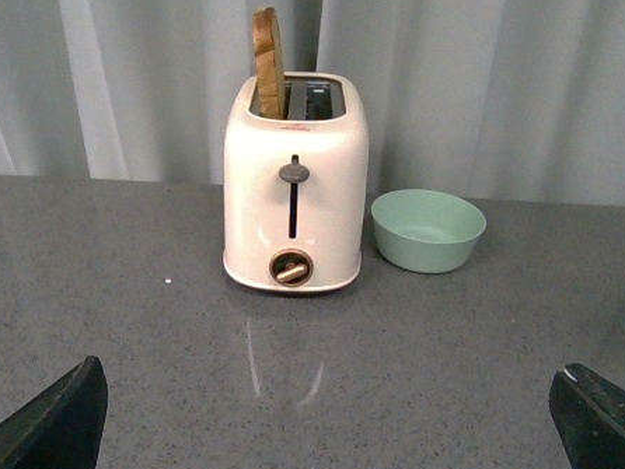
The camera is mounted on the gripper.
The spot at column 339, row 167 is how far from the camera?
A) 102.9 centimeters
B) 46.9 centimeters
B
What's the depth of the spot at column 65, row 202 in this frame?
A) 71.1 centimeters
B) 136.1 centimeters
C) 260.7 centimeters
A
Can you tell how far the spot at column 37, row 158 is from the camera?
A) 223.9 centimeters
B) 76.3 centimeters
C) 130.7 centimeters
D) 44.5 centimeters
B
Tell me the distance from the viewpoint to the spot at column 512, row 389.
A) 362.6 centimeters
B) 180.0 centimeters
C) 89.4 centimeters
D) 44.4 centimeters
D
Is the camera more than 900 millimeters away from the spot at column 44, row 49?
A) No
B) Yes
A
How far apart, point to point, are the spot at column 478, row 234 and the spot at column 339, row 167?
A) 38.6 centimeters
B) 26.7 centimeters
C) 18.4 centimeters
C
